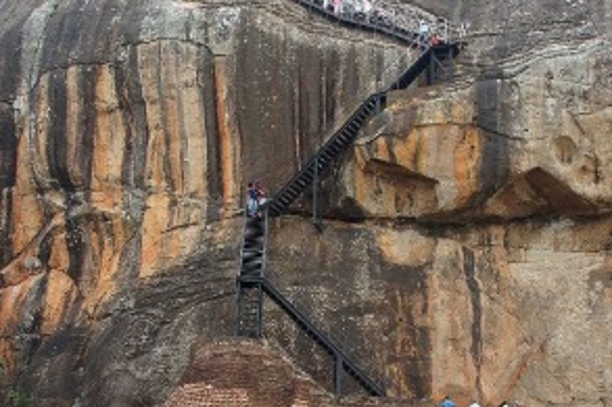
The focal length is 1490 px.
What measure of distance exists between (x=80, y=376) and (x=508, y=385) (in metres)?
9.41

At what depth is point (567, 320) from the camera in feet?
109

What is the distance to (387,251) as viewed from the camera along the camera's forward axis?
3350 cm

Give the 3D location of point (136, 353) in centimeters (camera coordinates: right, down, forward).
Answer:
(-360, 320, 3189)

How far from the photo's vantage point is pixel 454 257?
33622 millimetres

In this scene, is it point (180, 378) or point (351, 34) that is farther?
point (351, 34)

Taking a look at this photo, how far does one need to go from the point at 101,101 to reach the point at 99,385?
268 inches

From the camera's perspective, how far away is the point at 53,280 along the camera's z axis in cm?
3494

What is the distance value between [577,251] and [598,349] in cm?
243

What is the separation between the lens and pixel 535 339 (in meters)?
33.2

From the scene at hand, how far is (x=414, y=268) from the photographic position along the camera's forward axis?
33335mm

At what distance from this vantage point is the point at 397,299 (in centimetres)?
3279

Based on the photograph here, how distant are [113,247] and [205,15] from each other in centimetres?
577

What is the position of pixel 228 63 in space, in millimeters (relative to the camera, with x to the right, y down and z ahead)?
(-1762, -3195, 34474)

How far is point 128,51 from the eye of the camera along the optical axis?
34644mm

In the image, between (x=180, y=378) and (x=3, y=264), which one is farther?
(x=3, y=264)

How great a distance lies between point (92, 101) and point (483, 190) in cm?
921

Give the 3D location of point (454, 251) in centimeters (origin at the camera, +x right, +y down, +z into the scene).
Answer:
(335, 108, 3369)

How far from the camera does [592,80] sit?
108ft

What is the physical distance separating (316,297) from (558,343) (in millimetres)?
5533
